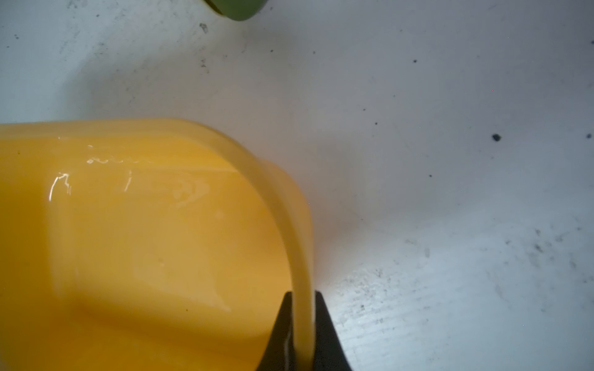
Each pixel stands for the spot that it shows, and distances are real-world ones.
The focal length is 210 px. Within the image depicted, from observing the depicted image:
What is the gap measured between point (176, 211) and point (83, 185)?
3.45 inches

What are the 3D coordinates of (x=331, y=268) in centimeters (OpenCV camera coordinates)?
(2.1, 5.1, 13.5)

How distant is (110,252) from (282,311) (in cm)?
16.8

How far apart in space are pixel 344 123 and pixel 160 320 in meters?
0.191

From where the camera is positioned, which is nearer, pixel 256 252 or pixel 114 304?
pixel 256 252

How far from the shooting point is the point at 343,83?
0.125 metres

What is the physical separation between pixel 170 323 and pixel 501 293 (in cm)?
21.5

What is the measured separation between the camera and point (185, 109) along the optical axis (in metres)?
0.158

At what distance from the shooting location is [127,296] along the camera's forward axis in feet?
0.543

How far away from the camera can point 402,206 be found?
12.1cm

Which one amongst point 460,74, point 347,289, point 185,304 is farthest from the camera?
point 185,304

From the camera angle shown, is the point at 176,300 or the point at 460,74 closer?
the point at 460,74

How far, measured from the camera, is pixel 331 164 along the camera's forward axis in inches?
5.12

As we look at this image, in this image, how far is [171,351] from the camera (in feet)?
0.499

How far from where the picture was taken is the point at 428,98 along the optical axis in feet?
0.372

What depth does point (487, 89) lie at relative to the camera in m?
0.106

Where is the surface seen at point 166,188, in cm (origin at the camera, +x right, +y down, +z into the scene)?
(-9.5, 0.3, 14.9)

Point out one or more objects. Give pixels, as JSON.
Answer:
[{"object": "storage box", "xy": [279, 206]}]
